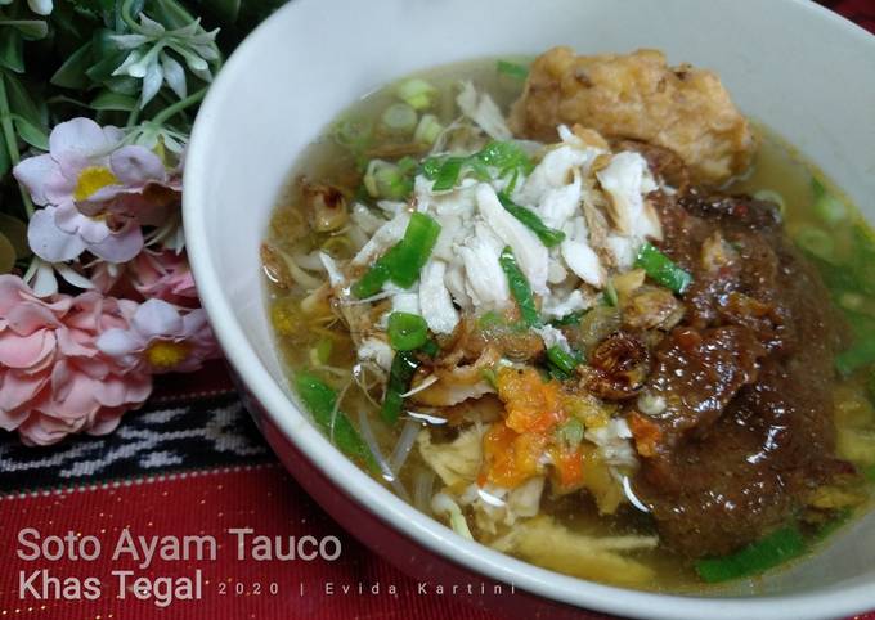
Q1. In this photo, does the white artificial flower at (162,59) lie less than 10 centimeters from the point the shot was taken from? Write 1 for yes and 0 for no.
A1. 0

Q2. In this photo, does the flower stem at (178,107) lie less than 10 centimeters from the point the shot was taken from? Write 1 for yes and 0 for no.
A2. 0

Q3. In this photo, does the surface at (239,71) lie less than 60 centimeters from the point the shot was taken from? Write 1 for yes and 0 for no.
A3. 1

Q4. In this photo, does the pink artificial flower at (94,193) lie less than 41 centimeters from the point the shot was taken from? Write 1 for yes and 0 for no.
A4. 1

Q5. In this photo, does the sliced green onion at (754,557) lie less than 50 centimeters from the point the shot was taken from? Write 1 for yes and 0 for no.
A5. 1

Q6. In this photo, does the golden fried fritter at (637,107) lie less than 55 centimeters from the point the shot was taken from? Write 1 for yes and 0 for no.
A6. 1

